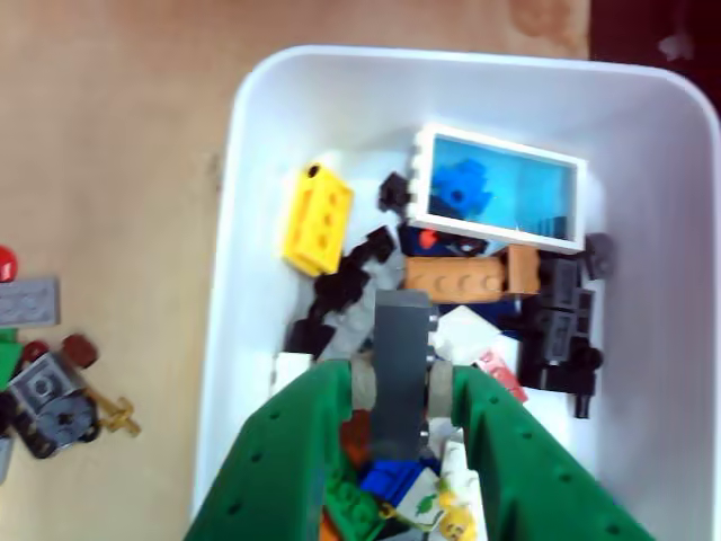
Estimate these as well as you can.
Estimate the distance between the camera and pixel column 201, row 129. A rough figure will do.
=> 241 millimeters.
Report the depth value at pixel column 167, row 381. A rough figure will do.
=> 224 millimeters.
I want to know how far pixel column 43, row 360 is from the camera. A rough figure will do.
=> 213 millimeters.
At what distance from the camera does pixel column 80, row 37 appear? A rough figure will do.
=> 248 millimeters.
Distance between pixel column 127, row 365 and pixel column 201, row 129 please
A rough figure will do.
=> 147 millimeters.
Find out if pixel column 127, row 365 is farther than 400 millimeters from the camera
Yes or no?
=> No.
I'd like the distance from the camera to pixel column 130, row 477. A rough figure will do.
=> 218 millimeters.
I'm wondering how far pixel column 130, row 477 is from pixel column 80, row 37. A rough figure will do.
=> 272 millimeters.
